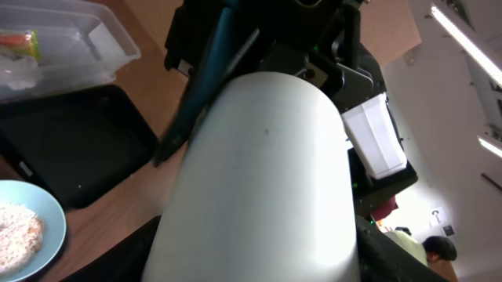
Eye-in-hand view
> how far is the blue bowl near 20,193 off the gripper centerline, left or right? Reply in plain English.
Best guess: 30.1cm to the left.
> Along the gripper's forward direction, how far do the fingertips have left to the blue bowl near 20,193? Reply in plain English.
19.2cm forward.
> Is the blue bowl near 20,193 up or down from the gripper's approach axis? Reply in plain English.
Shift down.
